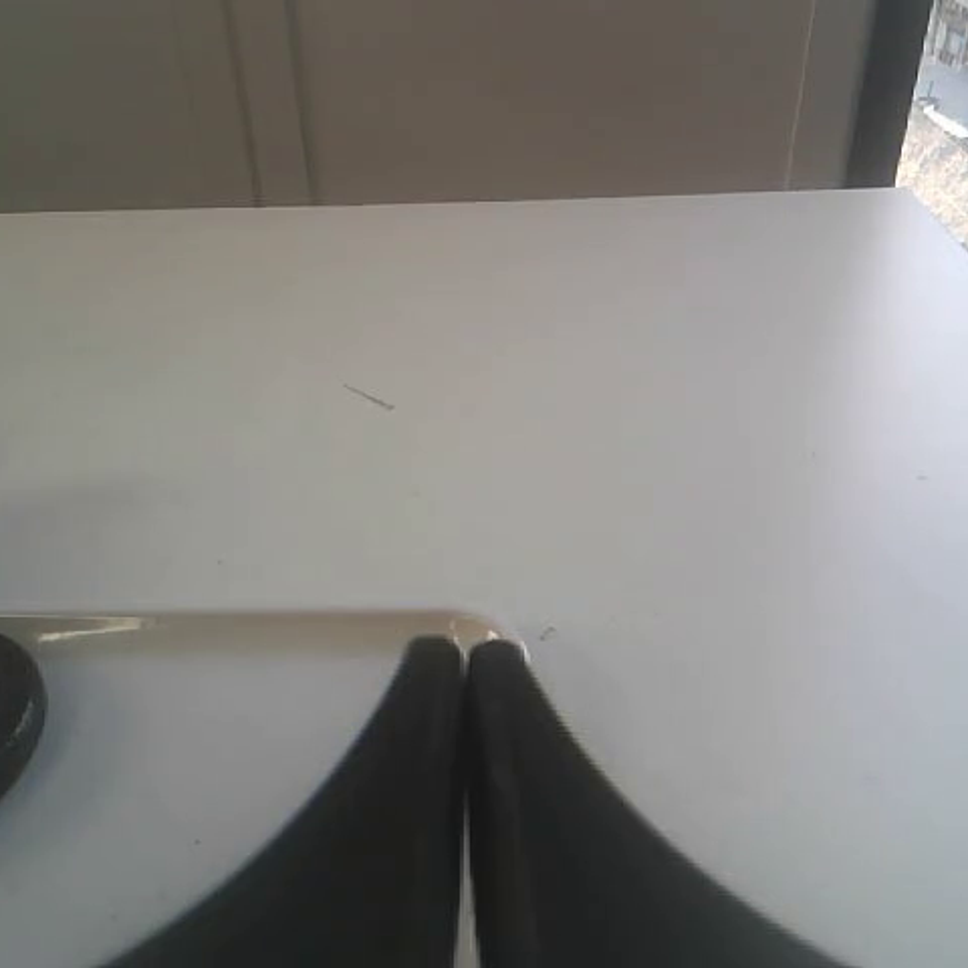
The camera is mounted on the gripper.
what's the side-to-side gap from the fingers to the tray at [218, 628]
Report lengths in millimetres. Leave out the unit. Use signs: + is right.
-91
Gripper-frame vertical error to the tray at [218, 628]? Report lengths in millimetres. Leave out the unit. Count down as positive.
128
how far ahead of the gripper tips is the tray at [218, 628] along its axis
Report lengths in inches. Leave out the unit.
9.2
